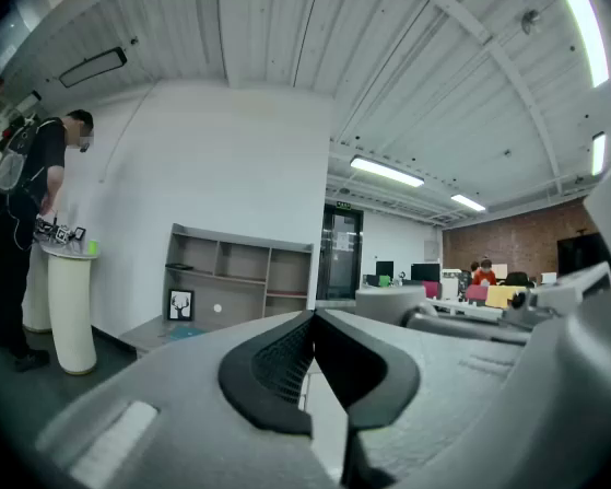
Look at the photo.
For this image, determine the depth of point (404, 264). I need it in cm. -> about 438.6 centimetres
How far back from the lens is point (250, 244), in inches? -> about 37.6 inches
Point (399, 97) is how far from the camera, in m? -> about 1.199 metres
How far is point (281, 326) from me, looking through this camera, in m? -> about 0.095 metres
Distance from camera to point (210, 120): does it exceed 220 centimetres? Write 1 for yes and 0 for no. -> 0
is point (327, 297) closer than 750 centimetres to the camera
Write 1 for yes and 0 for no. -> 1
